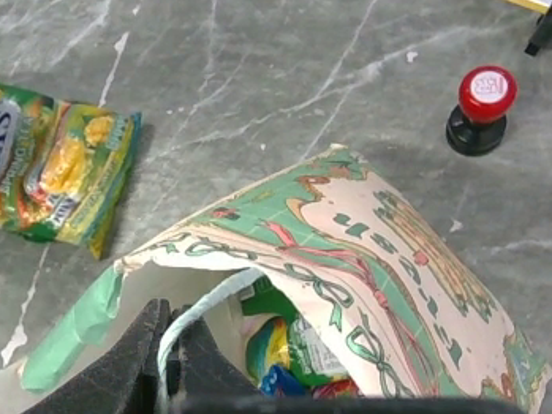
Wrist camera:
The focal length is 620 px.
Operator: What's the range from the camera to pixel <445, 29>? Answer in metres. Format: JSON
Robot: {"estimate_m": 0.535}
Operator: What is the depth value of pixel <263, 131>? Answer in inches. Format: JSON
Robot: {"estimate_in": 21.0}
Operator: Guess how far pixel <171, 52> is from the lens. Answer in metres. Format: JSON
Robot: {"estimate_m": 0.572}
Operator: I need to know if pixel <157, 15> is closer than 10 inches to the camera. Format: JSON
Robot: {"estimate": false}
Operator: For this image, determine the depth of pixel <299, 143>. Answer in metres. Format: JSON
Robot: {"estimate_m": 0.525}
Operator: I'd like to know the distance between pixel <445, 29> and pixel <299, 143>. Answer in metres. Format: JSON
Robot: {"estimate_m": 0.150}
